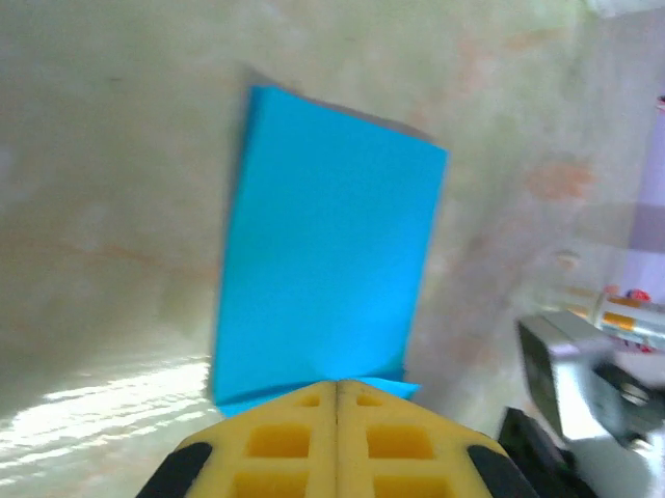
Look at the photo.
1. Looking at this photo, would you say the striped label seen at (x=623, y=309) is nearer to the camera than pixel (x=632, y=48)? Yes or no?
No
